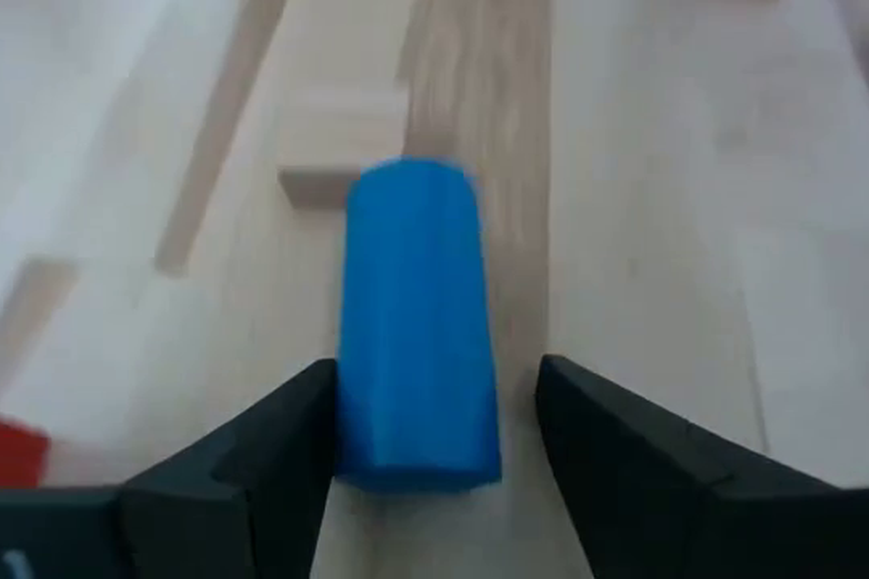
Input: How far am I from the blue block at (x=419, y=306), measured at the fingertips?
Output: Looks like 2.2 cm.
